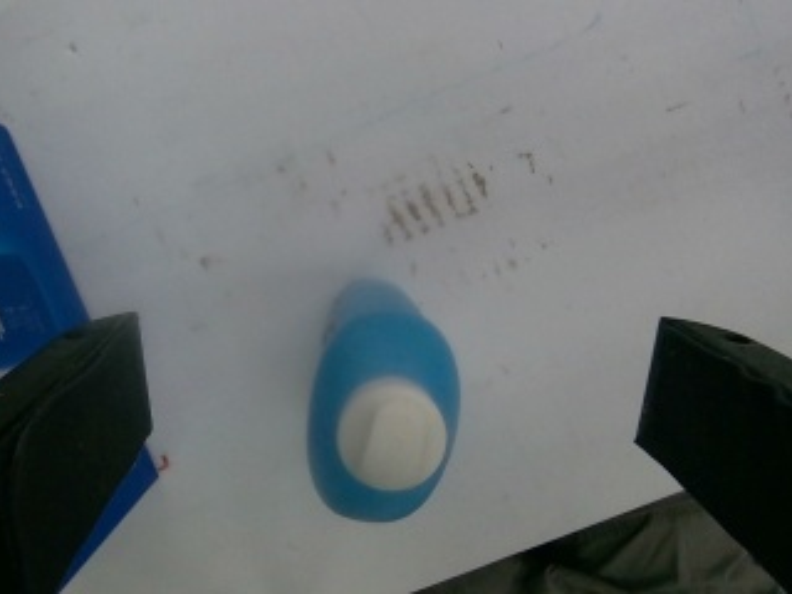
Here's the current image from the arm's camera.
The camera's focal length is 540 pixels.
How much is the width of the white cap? 3.2 cm
